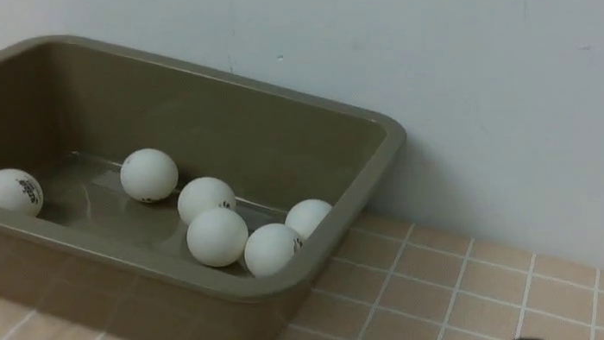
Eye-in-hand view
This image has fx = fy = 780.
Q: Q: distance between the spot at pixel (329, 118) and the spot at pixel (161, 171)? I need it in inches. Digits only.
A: 5.1
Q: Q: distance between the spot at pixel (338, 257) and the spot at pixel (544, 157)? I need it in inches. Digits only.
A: 6.5
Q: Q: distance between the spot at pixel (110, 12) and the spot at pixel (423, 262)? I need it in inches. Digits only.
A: 12.0
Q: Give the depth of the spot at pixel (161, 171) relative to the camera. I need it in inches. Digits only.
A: 23.3
